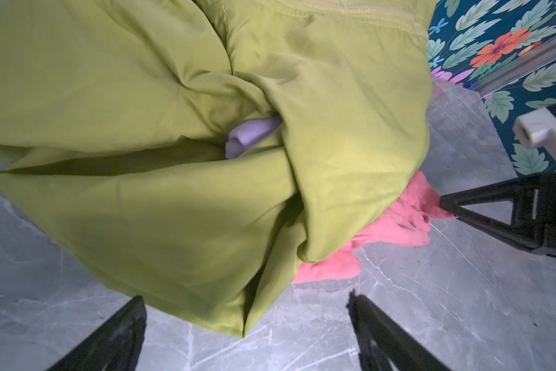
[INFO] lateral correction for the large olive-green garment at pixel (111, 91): left
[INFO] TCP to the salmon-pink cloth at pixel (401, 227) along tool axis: 12.4 cm
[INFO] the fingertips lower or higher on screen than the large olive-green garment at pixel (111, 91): lower
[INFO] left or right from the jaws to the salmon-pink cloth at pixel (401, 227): right
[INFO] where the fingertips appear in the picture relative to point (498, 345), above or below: above
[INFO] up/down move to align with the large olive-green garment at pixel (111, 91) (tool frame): 8.1 cm up
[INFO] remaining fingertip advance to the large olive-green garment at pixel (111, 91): 6.9 cm
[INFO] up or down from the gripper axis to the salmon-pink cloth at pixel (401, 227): down
